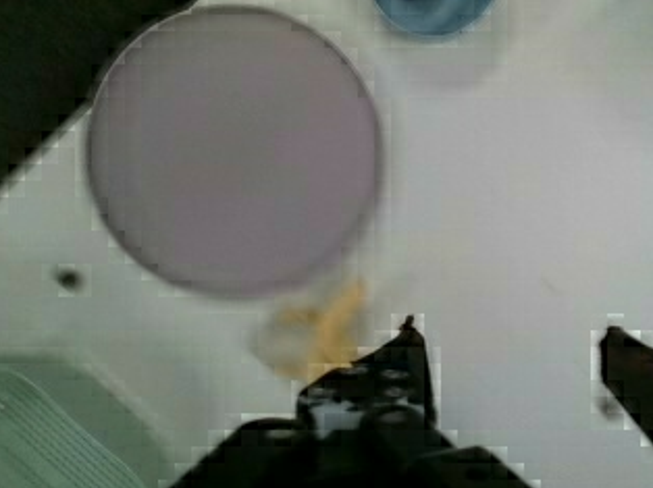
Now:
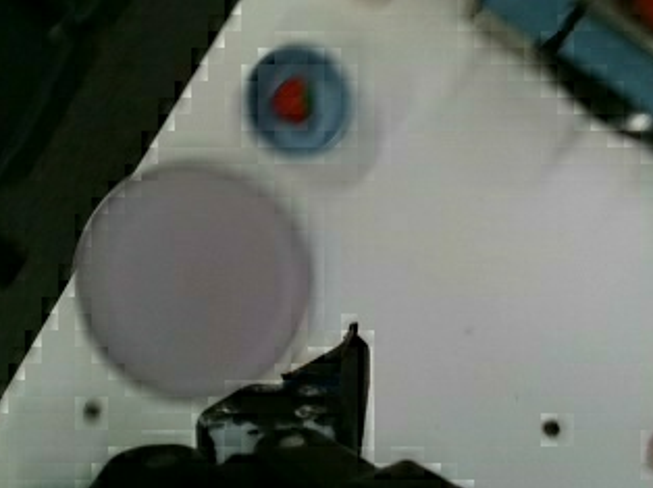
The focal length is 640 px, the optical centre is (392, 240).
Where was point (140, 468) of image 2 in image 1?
on the gripper
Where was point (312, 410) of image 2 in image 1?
on the gripper
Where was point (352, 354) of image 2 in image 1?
on the gripper
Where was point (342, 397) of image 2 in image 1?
on the gripper
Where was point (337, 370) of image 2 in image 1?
on the gripper
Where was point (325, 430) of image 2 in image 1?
on the gripper
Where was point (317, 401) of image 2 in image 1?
on the gripper
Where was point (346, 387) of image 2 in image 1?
on the gripper
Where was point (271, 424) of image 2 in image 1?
on the gripper
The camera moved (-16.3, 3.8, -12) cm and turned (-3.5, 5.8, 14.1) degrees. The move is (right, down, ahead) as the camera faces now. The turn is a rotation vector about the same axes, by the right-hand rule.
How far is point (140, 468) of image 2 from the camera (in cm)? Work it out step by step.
In image 1: it moves with the camera, so can't triangulate
Depth by eye ~ 9.4 cm
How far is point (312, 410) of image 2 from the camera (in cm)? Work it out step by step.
In image 1: it moves with the camera, so can't triangulate
Depth by eye ~ 11.5 cm
